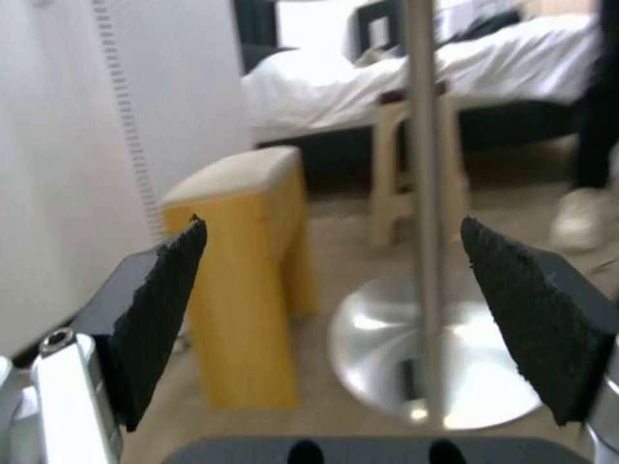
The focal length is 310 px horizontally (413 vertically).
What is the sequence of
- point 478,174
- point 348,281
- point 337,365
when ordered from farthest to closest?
point 478,174
point 348,281
point 337,365

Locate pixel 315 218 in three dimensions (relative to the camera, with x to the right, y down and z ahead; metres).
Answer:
(0.031, -0.048, 1.691)

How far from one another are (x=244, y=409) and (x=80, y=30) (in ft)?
2.525

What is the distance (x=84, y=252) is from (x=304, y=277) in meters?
0.925

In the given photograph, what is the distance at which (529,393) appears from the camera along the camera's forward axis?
0.604m

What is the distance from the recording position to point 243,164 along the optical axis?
0.713 meters

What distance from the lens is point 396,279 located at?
1.030m

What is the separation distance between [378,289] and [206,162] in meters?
0.630

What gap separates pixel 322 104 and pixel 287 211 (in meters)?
1.134

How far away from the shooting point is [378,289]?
3.286ft

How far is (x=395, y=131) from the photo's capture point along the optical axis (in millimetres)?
1251

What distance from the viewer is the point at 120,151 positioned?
0.806 meters

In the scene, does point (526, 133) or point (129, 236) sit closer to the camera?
point (129, 236)

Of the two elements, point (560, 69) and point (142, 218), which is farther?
point (560, 69)

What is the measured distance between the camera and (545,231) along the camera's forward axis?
1.121 meters

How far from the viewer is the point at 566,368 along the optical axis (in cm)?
7.8

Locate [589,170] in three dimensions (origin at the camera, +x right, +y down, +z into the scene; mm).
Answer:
(904, -146, 1009)

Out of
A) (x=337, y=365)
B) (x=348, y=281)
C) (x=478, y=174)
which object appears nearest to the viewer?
(x=337, y=365)

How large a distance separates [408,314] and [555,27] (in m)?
1.166

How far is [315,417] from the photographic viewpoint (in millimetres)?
676

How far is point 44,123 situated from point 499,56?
5.973 feet

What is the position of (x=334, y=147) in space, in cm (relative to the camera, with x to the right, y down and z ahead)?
(14.7, -37.2, 188.3)

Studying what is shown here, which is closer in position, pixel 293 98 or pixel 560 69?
pixel 560 69
